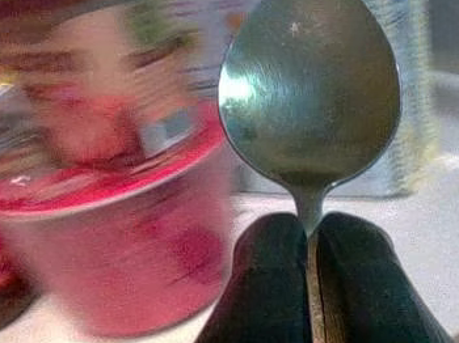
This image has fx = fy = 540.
<question>In this image, is the metal spoon narrower than 3 cm?
a. Yes b. No</question>
<answer>b</answer>
<question>I want to know how far the red cup-style tub is from the camera.
a. 23.2 cm b. 4.2 cm c. 13.1 cm d. 7.4 cm</question>
<answer>a</answer>
<question>How far is the red cup-style tub away from the metal spoon?
a. 8.1 cm b. 14.2 cm c. 24.7 cm d. 43.1 cm</question>
<answer>b</answer>
